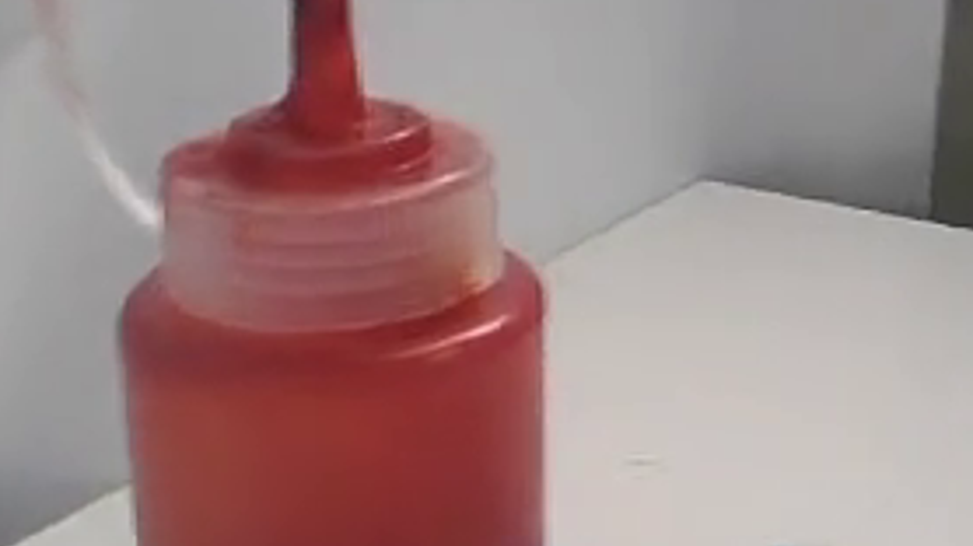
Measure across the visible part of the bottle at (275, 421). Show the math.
True size ≈ 6.8 cm
Opposite edges: (130, 434), (545, 399)
Size in pixels = √((545 − 130)² + (434 − 399)²) = 416 px
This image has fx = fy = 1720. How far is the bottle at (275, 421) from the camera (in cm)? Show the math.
Depth = focal length × true size / size in pixels = 1720 × 6.8 / 416 = 28.1 cm
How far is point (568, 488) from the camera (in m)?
0.542
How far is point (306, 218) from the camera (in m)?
0.262
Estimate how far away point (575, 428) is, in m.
0.583
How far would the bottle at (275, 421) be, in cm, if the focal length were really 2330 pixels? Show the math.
Depth = focal length × true size / size in pixels = 2330 × 6.8 / 416 = 38.1 cm
